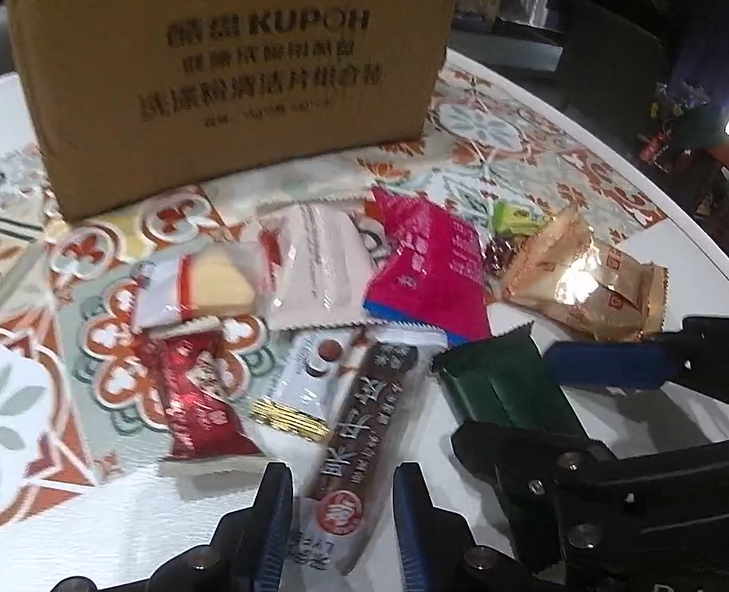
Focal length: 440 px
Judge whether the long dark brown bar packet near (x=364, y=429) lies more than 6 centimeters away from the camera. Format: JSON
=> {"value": true}
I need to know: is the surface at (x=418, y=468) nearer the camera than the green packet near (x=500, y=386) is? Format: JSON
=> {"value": true}
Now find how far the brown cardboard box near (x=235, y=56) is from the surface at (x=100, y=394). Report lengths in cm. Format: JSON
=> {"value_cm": 15.9}
